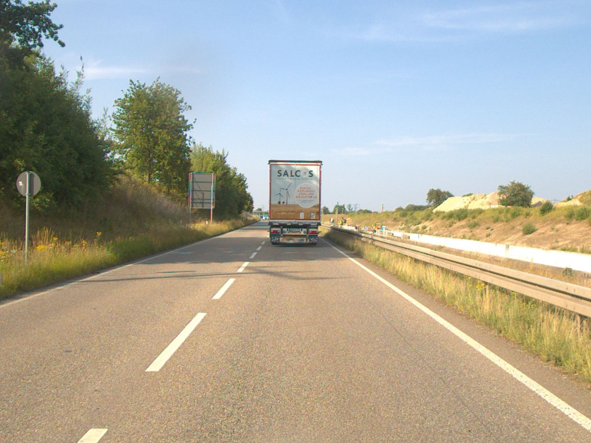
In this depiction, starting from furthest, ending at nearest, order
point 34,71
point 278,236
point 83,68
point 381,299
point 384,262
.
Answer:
1. point 83,68
2. point 278,236
3. point 34,71
4. point 384,262
5. point 381,299

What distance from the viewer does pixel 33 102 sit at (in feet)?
95.5

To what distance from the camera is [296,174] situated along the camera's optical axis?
3287 centimetres

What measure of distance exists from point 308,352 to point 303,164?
83.2 ft

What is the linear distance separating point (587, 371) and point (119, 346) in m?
5.15

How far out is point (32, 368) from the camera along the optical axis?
703 cm

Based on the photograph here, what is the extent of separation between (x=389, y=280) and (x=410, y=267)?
665mm

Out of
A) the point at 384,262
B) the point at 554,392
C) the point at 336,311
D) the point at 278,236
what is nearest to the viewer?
the point at 554,392

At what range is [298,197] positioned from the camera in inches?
1293

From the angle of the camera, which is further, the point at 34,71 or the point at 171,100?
the point at 171,100

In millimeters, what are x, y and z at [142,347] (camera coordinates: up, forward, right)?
(-1408, 8100, -1790)

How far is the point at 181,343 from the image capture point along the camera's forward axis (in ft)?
27.7

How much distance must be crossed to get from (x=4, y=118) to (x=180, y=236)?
10915 millimetres

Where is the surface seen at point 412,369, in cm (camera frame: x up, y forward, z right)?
(-143, 698, 119)

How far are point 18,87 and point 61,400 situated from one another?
2676 centimetres

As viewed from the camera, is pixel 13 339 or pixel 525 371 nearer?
pixel 525 371

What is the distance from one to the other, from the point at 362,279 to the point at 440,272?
315cm

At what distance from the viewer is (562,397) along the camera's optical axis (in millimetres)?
5877

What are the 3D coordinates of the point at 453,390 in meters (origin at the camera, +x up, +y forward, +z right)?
(-1.45, 6.20, 1.43)

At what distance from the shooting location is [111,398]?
19.2ft

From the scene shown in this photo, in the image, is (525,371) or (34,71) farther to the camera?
(34,71)

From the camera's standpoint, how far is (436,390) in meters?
6.21

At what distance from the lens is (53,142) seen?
30.0 metres
